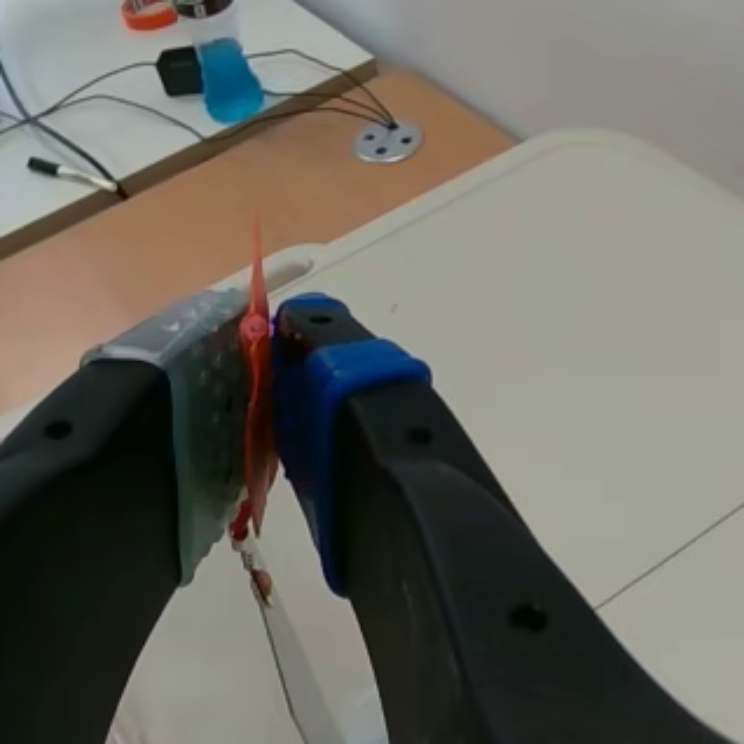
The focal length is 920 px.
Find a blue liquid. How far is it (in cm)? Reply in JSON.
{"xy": [230, 85], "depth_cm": 104.7}
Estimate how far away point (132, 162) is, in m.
1.030
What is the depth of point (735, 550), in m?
0.381
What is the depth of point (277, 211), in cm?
94.2
